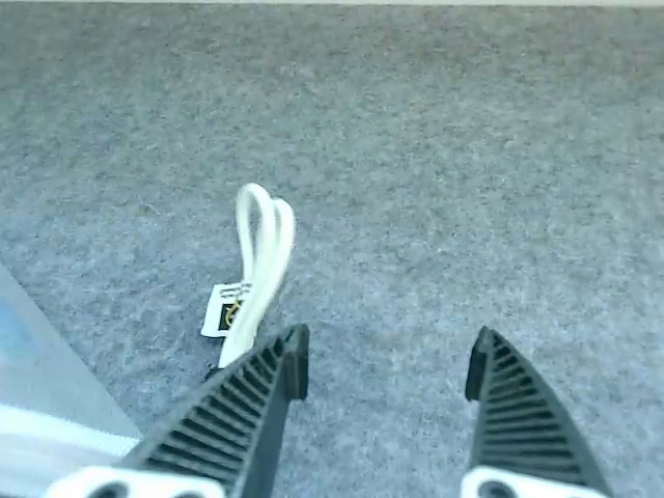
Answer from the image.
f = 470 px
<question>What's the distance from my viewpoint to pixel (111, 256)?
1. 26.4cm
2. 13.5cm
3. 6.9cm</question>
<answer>1.</answer>
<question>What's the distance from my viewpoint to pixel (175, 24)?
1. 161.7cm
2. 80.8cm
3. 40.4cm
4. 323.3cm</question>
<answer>3.</answer>
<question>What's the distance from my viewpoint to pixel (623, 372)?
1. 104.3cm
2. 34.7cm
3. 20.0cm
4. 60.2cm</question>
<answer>3.</answer>
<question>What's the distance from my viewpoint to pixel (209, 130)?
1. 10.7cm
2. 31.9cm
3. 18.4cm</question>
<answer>2.</answer>
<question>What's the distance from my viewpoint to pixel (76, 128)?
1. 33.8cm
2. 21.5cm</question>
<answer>1.</answer>
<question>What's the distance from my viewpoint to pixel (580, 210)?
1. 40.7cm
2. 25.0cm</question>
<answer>2.</answer>
